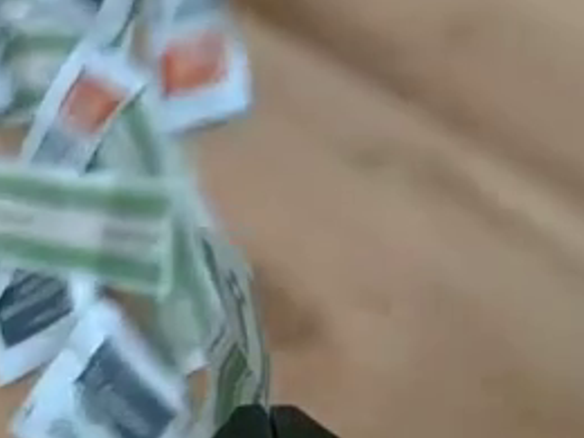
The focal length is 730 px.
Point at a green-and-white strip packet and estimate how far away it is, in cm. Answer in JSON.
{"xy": [55, 221], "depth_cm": 24.1}
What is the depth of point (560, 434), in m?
0.17
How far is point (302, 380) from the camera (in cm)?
19.9
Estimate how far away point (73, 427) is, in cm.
23.6
